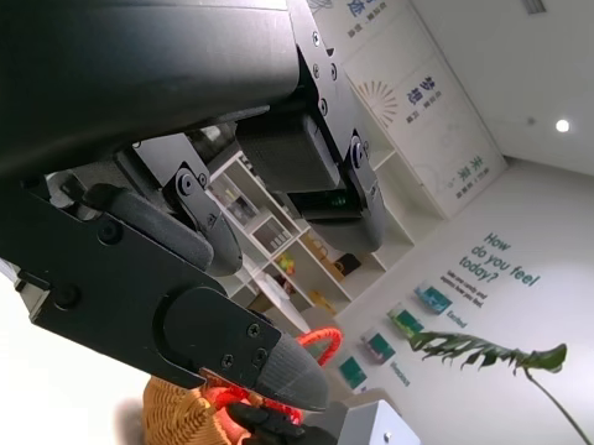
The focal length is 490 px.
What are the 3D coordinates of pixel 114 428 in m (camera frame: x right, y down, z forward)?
(-0.176, 0.199, 0.465)

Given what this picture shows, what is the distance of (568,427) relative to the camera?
2.380 metres

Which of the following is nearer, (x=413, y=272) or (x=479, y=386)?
(x=479, y=386)

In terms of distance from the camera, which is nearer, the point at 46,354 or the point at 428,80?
the point at 46,354

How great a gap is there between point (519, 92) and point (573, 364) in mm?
1814

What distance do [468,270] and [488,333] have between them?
62.0 cm

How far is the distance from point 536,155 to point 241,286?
2509 mm

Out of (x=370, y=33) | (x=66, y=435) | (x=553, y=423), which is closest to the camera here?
(x=66, y=435)

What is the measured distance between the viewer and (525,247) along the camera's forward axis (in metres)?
3.385

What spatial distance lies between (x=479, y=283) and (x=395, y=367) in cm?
83.0

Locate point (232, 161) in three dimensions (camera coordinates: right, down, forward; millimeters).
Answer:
(-506, -476, 3822)

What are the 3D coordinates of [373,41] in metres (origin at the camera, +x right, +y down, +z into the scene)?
(0.562, -1.343, 3.646)

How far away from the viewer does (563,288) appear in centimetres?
296.1

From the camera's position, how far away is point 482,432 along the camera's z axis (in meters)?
2.639

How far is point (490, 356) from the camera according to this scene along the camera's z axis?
187.0cm

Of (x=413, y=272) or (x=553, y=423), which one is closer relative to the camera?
(x=553, y=423)

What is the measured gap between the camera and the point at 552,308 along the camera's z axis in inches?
114.66

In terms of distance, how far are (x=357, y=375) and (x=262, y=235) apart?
134.3 centimetres

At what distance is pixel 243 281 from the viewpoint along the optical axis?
396.1 cm

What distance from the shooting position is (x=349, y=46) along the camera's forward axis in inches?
142.49

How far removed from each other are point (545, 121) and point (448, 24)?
0.946 m

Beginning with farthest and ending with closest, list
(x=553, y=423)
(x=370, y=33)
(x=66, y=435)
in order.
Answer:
(x=370, y=33)
(x=553, y=423)
(x=66, y=435)

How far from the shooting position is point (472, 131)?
13.167 ft
